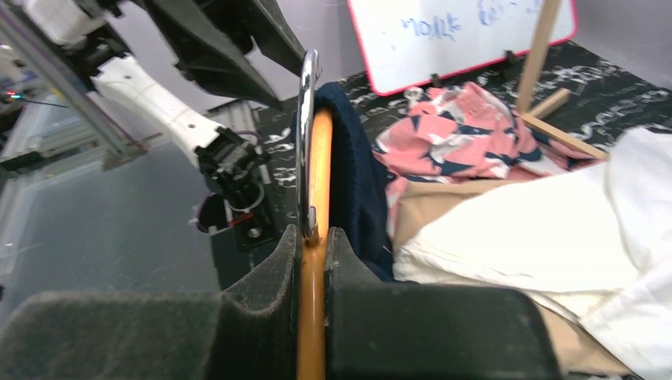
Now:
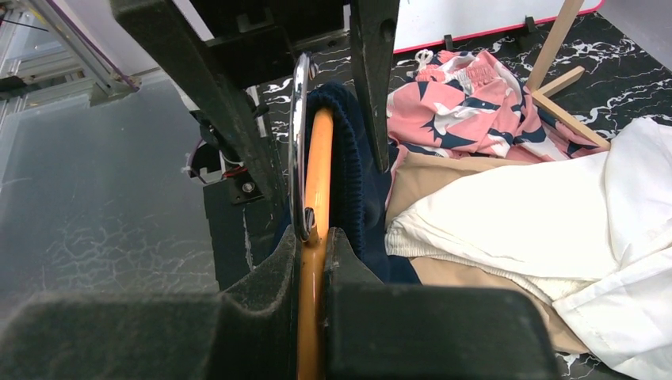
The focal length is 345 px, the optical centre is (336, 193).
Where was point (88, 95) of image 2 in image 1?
[101, 161]
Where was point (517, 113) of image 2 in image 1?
[511, 135]
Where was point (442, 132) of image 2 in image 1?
[440, 161]
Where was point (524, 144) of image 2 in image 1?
[522, 164]
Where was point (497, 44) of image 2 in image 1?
[483, 78]
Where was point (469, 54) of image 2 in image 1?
[457, 88]
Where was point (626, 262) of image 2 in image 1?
[647, 266]
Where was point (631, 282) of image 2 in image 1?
[658, 287]
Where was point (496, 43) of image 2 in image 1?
[481, 77]
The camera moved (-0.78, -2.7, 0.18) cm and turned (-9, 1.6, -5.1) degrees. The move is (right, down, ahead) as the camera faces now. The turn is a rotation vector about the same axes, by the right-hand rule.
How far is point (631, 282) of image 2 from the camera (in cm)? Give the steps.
Same point in image 1: (658, 287)
Lens distortion: small
Corrected for the turn = (658, 287) rotated by (9, -1.6, 5.1) degrees = (623, 255)
Parallax in y = 255 − 282 = -27 px
Pixels from centre = 255 − 193 = 62 px
Depth = (focal length × move down − pixels from centre × move ahead) / parallax = (345 × (-2.7) − 62 × 0.18) / (-27) = (-931.5 − 11.16) / (-27) = -942.66 / (-27) = 34.9 cm
